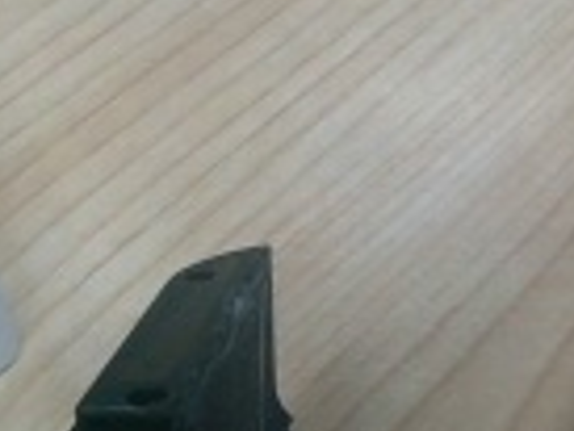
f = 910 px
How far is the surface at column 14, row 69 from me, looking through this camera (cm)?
14.6 centimetres
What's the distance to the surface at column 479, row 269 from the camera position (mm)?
118 millimetres
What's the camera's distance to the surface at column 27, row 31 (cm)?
15.0 centimetres
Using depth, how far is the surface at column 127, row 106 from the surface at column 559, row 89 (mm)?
64 millimetres
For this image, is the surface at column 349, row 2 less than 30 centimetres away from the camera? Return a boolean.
True
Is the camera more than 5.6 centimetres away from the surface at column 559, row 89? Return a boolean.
True
